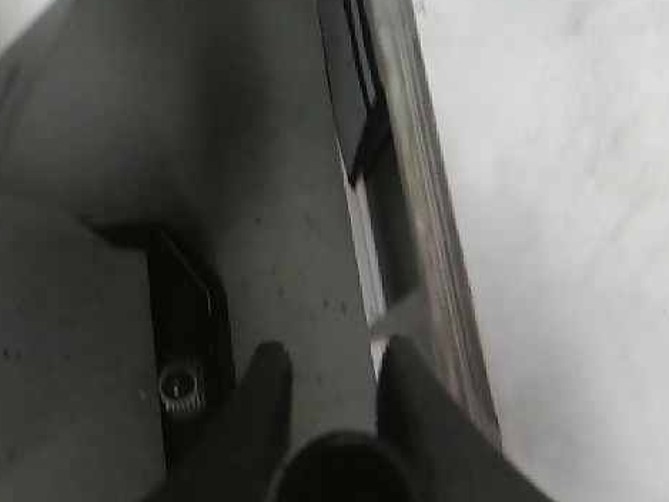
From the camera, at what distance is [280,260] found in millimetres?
1153

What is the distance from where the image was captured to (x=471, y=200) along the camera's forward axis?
28.6cm

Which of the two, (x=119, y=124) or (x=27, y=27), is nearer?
(x=27, y=27)

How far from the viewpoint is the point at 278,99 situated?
48.10 inches

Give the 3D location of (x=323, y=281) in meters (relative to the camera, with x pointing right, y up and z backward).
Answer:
(-0.019, -0.050, -1.154)

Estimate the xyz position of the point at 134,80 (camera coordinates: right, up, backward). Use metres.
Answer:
(-0.351, 0.299, -1.209)

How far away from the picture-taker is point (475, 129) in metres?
0.287

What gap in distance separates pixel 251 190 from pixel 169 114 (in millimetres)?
200

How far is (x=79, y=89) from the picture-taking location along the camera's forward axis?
3.918ft

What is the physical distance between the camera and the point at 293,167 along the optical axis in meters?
1.195

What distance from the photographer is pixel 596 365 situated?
0.259 meters

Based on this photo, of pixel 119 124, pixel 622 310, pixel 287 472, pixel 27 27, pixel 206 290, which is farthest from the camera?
pixel 119 124

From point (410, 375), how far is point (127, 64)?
1224 mm

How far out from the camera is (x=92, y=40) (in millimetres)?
1219

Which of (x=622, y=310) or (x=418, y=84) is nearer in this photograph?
(x=622, y=310)

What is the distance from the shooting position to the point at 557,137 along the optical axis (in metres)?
0.268

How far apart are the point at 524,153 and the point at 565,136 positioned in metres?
0.017

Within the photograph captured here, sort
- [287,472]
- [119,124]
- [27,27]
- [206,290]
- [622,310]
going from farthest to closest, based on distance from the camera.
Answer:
1. [119,124]
2. [206,290]
3. [27,27]
4. [622,310]
5. [287,472]

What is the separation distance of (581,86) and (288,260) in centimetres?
91.2

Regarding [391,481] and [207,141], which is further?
[207,141]

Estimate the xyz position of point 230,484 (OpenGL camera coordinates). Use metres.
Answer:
(-0.011, -0.024, -0.075)

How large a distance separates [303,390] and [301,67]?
562mm

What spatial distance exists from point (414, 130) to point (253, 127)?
0.942 m
